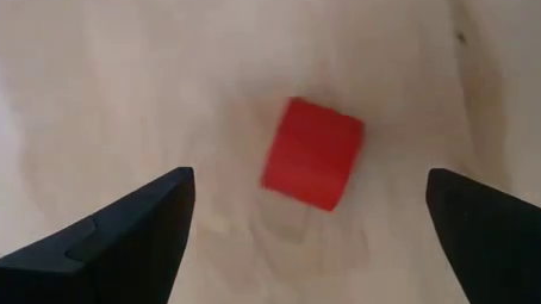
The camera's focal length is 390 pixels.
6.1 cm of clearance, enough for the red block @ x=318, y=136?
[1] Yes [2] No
[1] Yes

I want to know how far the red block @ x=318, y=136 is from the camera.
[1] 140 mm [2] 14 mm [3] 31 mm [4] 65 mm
[1] 140 mm

